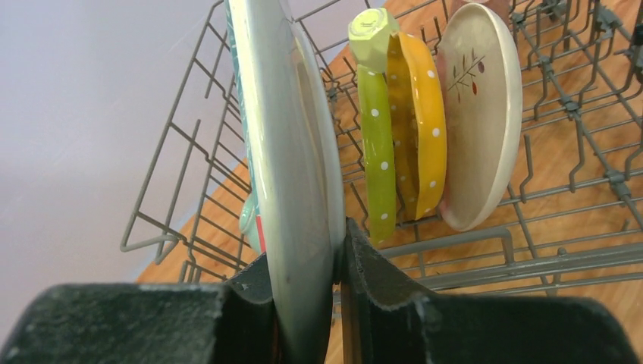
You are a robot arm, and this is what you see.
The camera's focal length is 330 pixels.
the depth move for the white plate located at 289,130 to reach the lime-green plate located at 371,83, relative to the camera, is farther
If the lime-green plate located at 371,83 were picked up and set down at the dish rack located at 588,89, it would have traveled across the image to the right.
The displacement taking the white plate located at 289,130 to the dish rack located at 588,89, expressed in the camera's left/right, up/down and forward/back, is 13.2 inches to the right, 4.2 inches up and 12.9 inches forward.
